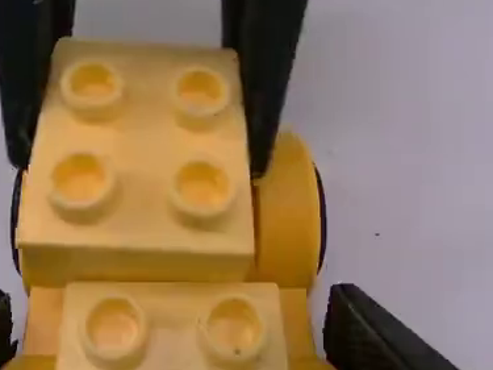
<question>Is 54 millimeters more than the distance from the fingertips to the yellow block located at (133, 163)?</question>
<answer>yes</answer>
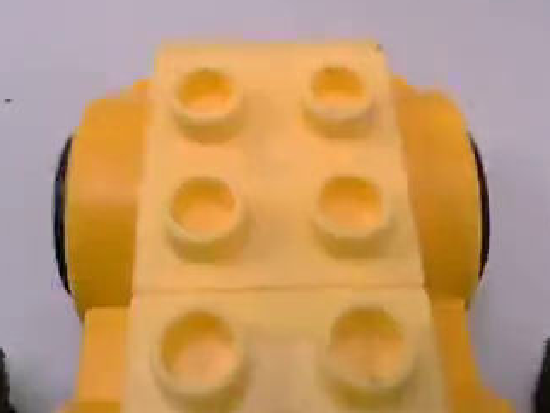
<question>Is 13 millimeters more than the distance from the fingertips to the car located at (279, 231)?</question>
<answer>no</answer>
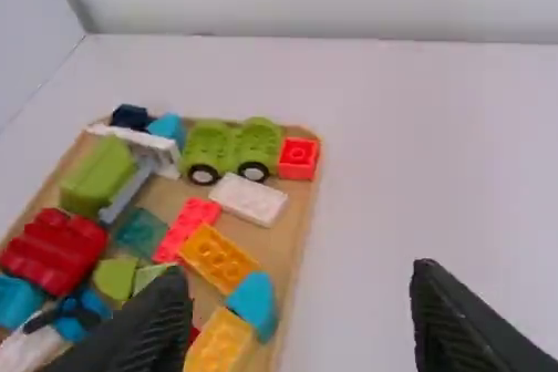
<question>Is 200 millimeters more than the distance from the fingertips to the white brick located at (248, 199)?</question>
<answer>no</answer>
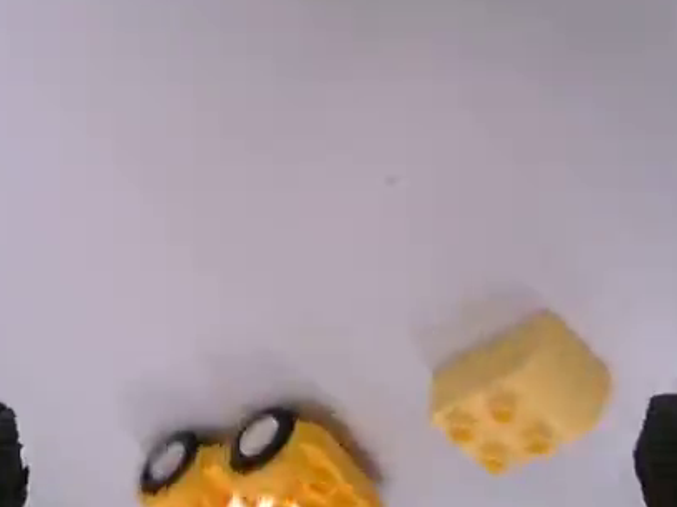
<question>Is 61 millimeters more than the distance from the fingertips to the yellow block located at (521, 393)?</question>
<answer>no</answer>
